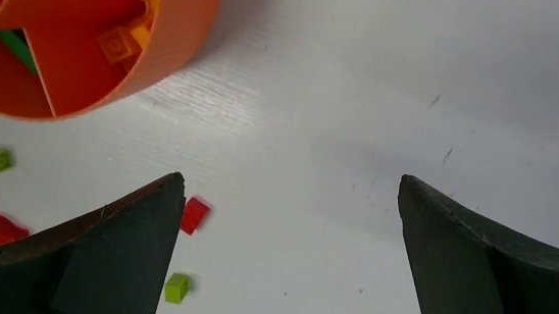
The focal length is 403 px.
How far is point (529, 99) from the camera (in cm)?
24.0
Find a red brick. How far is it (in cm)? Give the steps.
Pixel: (194, 214)
Edges: (182, 231), (202, 201)
Apparent size = √((202 - 182)² + (231 - 201)²) = 36 px
Physical size ≈ 2.7 cm
Depth = focal length × physical size / apparent size = 403 × 2.7 / 36 = 30.2 cm
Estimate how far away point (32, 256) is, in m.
0.073
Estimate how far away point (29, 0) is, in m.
0.152
